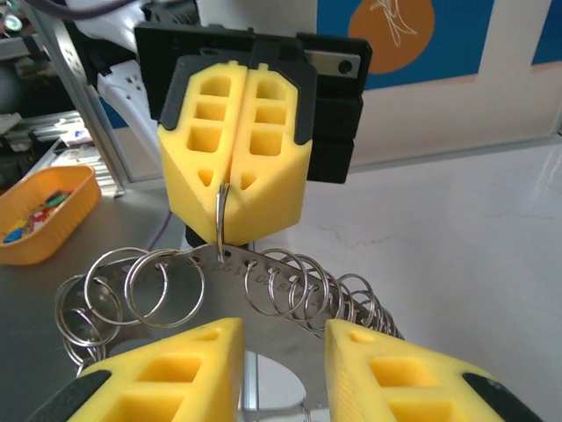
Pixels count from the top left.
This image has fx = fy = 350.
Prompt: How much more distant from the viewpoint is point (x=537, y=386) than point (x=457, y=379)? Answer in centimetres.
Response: 30.1 cm

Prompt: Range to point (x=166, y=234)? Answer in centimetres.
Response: 63.1 cm

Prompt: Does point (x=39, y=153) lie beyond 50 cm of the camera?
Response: yes

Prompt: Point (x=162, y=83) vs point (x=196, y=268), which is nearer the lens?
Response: point (x=196, y=268)

